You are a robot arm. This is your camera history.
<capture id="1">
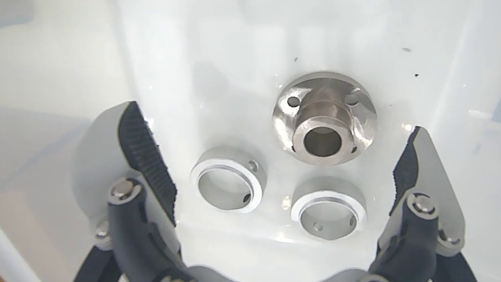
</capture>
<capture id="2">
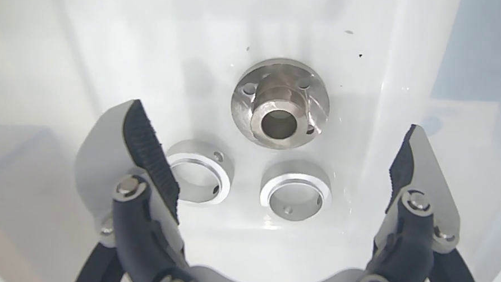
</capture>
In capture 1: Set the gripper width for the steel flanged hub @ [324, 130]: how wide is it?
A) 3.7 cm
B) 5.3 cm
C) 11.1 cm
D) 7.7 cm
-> B
